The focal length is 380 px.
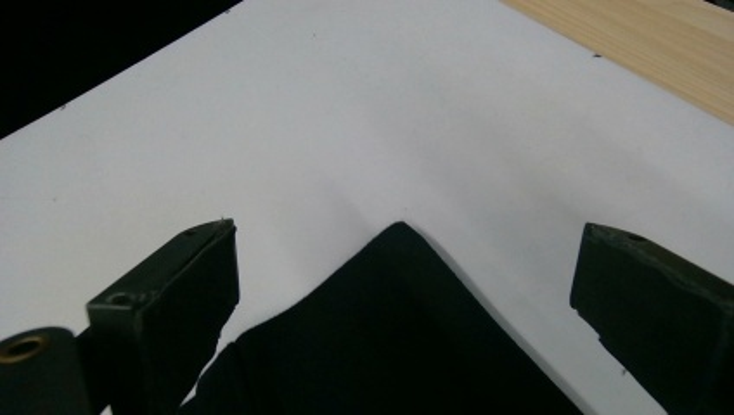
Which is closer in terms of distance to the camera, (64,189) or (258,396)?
(258,396)

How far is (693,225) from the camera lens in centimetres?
14.1

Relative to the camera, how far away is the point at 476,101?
187mm

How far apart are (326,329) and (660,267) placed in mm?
108

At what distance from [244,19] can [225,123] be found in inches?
3.65

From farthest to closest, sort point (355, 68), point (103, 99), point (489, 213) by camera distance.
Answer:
point (103, 99) > point (355, 68) > point (489, 213)

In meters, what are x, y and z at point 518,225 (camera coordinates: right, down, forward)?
(0.062, 0.007, 0.153)

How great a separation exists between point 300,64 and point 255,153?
65 millimetres

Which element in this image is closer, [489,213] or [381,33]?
[489,213]

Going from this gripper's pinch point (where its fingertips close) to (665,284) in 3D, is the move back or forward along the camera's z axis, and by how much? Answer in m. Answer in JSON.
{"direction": "back", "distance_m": 0.044}

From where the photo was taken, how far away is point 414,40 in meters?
0.216

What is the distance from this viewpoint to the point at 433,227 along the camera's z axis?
159 mm

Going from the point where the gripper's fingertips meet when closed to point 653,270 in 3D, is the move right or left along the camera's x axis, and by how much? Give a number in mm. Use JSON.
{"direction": "right", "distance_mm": 46}

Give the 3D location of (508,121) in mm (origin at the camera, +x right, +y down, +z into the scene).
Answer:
(67, -41, 178)

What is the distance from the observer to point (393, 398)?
0.426ft

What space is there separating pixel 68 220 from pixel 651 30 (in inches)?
13.47

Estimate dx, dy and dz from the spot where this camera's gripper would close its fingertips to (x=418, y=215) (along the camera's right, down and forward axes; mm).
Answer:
(13, -3, 50)

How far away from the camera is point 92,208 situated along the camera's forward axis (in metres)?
0.198

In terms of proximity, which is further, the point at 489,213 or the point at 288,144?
the point at 288,144

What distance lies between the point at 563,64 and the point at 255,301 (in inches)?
7.33

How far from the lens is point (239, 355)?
145 mm

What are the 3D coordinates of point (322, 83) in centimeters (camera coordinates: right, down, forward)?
(-2.5, -7.0, 21.2)

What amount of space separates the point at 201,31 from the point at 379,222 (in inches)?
7.80

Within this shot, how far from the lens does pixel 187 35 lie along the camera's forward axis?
259mm

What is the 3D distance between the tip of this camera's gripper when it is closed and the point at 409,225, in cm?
5.0

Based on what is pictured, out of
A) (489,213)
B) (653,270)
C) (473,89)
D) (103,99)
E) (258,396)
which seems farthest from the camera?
(103,99)

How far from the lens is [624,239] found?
0.082 m
